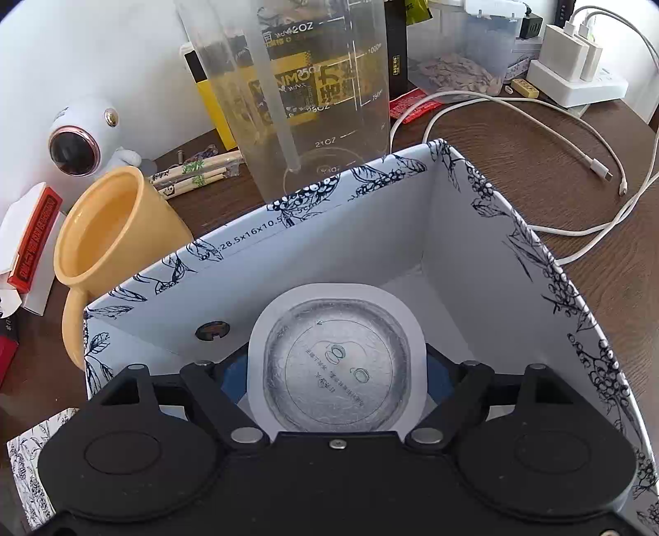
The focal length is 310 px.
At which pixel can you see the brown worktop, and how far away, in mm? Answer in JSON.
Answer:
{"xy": [535, 164], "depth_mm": 210}

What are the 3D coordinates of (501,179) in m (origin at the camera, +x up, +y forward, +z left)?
(0.075, 0.206, -0.129)

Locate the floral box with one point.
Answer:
[514, 247]

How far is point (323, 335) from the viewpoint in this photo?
127 millimetres

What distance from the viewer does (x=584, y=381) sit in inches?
2.72

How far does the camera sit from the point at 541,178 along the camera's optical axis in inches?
7.98

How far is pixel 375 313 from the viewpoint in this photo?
13.0 cm

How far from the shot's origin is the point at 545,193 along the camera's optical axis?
0.196m

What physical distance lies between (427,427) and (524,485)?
0.027 m

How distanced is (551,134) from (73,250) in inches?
16.55

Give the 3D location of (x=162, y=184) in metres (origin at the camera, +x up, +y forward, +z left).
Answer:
(0.087, 0.251, 0.166)

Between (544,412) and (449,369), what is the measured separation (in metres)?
0.045

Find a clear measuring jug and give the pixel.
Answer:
(317, 90)

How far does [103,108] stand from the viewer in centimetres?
18.5

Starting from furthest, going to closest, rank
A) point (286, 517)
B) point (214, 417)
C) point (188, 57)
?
point (188, 57)
point (214, 417)
point (286, 517)

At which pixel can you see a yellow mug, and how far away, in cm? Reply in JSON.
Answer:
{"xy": [111, 235], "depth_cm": 18.3}

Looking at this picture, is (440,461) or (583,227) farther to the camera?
(583,227)

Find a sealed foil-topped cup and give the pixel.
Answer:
[337, 363]

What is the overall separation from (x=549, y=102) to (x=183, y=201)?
40.9cm

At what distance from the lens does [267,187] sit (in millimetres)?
199

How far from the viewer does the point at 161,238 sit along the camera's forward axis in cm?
16.9

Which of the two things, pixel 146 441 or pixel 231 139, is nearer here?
pixel 146 441
